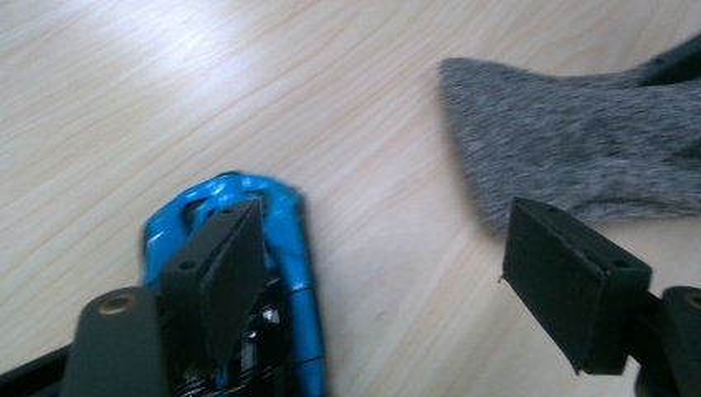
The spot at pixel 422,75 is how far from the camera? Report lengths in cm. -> 21.8
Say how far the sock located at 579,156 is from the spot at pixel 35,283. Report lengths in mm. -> 254
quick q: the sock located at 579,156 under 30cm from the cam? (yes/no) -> Yes
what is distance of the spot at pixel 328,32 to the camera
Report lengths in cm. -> 23.3
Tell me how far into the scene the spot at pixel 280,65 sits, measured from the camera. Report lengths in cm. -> 21.9
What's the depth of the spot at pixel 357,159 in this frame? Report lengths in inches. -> 7.4
